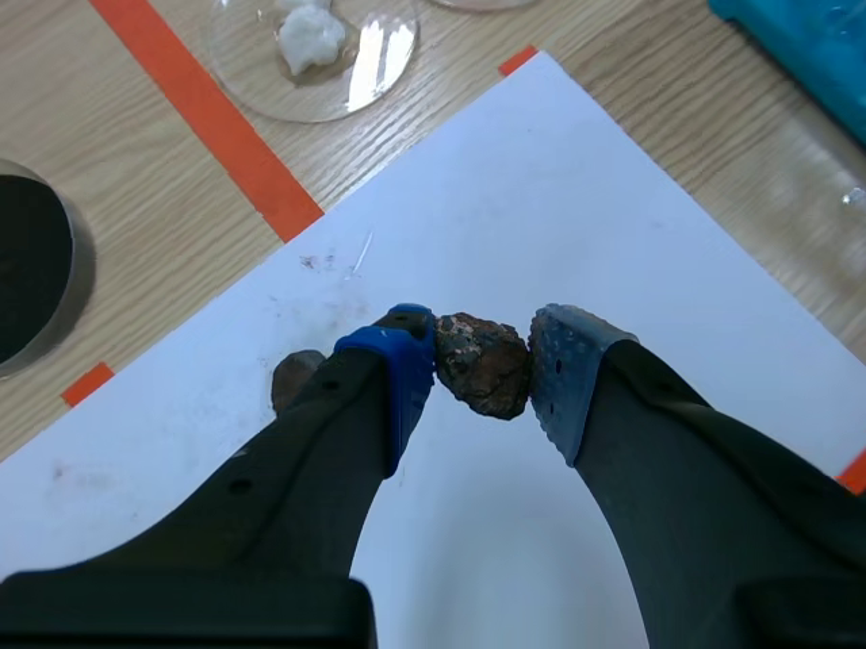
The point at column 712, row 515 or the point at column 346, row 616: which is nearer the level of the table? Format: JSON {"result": "point at column 712, row 515"}
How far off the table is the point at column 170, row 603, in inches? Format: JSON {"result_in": 5.7}
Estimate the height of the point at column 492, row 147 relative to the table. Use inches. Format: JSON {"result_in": 0.0}
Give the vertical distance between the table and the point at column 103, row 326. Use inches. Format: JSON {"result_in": 0.0}
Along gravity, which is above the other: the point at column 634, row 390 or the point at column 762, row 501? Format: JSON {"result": "point at column 762, row 501"}
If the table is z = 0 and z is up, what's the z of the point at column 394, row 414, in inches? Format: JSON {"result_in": 3.3}
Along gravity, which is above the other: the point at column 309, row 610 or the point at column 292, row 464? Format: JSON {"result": "point at column 309, row 610"}
